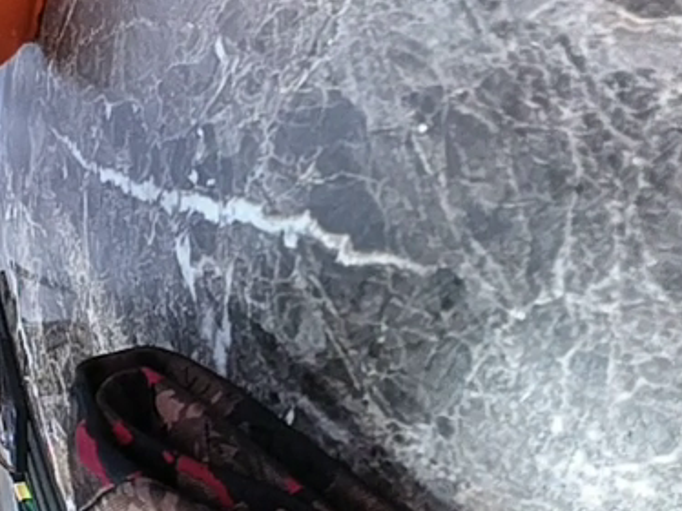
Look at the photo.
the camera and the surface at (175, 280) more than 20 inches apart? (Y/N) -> N
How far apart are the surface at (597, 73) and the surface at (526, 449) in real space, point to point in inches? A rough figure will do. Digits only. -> 2
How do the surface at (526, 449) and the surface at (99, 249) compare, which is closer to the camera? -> surface at (526, 449)
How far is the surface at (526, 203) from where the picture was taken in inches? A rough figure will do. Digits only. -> 3
